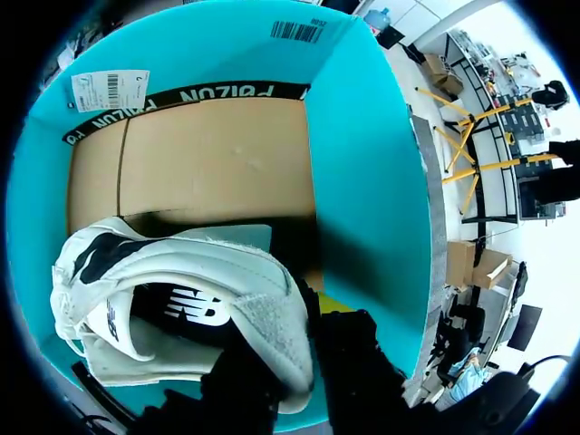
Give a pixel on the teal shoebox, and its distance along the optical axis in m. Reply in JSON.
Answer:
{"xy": [362, 181], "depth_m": 0.131}

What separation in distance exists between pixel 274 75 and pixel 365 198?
0.165 m

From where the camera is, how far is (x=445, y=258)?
32.1 cm

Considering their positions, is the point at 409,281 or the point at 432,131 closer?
the point at 409,281

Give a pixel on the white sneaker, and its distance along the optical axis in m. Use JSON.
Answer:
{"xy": [181, 272], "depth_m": 0.068}

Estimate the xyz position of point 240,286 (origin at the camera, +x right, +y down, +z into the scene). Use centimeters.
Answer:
(-2.5, 2.5, 7.0)

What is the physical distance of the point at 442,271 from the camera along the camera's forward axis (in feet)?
1.043

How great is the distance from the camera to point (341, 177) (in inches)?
6.28

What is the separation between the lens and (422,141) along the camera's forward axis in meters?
0.300

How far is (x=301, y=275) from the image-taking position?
216 mm

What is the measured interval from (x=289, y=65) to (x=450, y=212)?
6.384 feet

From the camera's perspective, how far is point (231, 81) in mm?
155

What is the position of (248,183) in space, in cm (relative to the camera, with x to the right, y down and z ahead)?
(-6.0, -4.3, 20.0)

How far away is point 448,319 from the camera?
4.719ft

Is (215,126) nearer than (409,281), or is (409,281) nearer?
(409,281)

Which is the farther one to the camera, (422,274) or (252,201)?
(252,201)

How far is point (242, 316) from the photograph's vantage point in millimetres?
62

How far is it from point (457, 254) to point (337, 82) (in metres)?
1.784

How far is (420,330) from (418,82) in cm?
247.3
